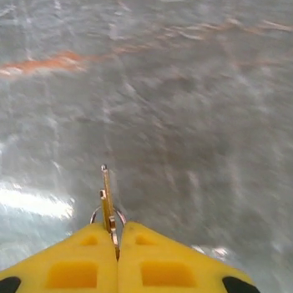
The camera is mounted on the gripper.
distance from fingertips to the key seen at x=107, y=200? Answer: ~1.9 centimeters.
